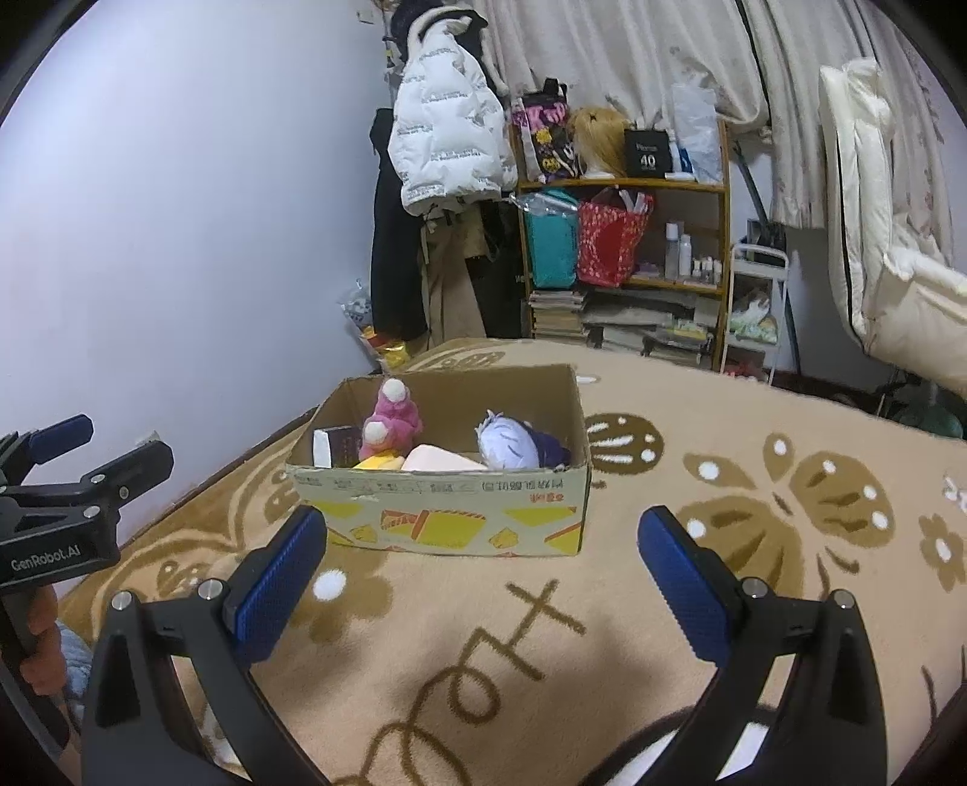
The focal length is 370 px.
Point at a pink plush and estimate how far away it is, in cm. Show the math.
Position in the image: (394, 424)
Edge pixels: (372, 416), (415, 436)
Size in pixels = √((415 - 372)² + (436 - 416)²) = 47 px
Actual size ≈ 4.4 cm
Distance = focal length × actual size / size in pixels = 370 × 4.4 / 47 = 34.6 cm
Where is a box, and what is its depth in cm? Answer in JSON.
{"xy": [478, 514], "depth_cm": 27.4}
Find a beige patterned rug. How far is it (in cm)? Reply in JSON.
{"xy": [411, 670], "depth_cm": 21.9}
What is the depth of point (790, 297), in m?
0.983
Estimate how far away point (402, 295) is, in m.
1.211
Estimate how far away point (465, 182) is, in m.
0.863
